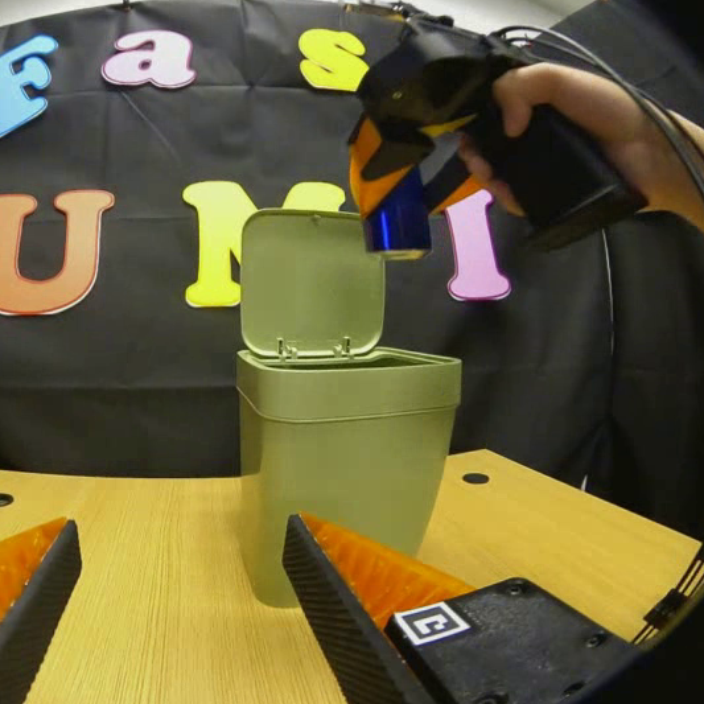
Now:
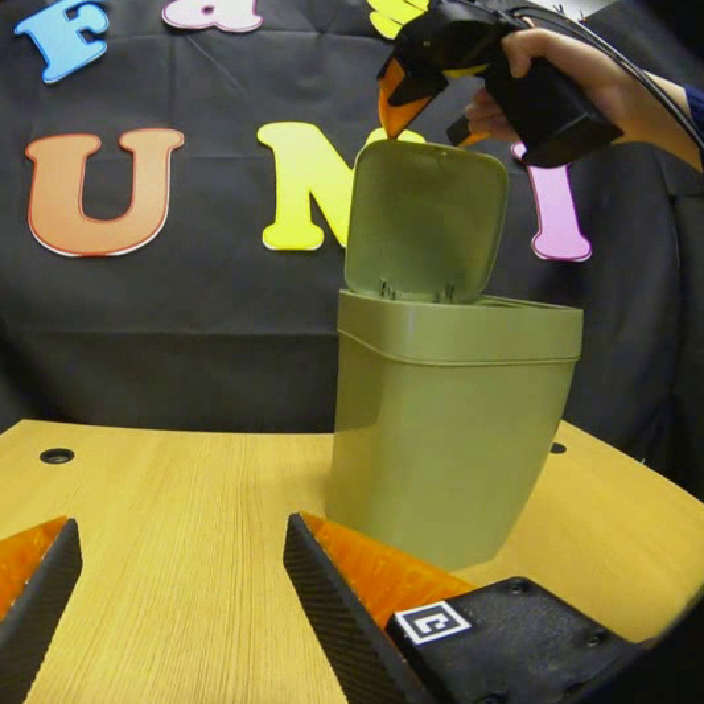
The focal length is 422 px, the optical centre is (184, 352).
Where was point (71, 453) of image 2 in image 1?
[11, 497]
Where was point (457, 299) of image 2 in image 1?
[350, 354]
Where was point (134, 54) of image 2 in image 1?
[72, 112]
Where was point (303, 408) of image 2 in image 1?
[226, 455]
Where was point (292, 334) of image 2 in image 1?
[214, 387]
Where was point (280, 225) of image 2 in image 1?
[202, 283]
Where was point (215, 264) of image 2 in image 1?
[142, 322]
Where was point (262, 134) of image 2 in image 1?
[187, 193]
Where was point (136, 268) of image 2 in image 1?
[69, 326]
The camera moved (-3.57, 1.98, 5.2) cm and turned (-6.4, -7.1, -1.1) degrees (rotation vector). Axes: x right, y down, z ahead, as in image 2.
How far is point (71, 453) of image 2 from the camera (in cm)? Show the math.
Same point in image 1: (11, 497)
Lens distortion: too large to triangulate
Depth ≈ 60.5 cm
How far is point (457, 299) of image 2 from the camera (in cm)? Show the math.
Same point in image 1: (350, 354)
Lens distortion: too large to triangulate
Depth ≈ 39.4 cm
